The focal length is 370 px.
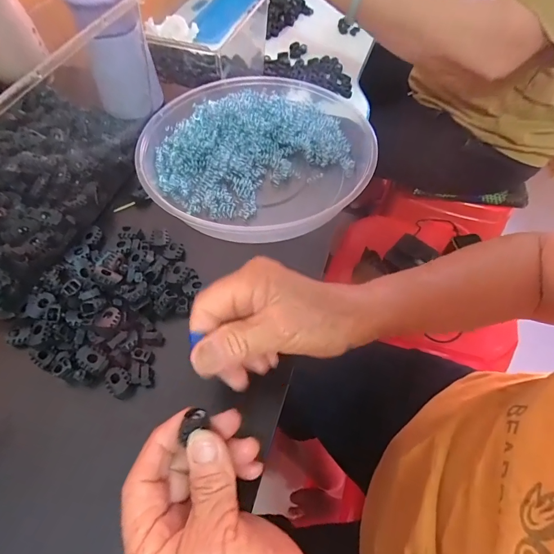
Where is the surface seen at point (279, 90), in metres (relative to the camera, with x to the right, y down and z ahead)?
(0.003, -0.219, 0.431)

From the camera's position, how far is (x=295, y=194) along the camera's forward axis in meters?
0.384

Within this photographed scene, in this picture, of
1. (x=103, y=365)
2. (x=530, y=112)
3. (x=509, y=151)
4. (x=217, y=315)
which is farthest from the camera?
(x=509, y=151)

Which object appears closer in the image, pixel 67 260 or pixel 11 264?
pixel 11 264

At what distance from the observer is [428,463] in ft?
0.928

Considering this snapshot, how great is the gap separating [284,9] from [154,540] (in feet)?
3.032

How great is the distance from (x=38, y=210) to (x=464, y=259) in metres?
0.361

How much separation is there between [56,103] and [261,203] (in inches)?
10.58

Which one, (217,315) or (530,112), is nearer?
(217,315)

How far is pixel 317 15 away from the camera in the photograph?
0.773m

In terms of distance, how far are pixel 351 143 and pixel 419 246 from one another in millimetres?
287

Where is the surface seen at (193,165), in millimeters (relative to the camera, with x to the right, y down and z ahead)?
(-90, -120, 396)

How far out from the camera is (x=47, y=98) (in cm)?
41.9

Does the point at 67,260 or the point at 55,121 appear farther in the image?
the point at 55,121

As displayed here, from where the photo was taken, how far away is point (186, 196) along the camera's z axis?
1.226ft

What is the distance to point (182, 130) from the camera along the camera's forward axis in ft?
1.307

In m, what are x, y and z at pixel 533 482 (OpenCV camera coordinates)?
(0.148, 0.119, 0.213)

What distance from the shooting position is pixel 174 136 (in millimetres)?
398

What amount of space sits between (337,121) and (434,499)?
0.367m

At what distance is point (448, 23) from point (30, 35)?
1.670 feet

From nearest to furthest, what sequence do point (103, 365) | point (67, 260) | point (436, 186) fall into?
point (103, 365) < point (67, 260) < point (436, 186)

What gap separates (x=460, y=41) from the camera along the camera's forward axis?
0.458m

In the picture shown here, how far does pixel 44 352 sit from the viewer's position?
0.282m
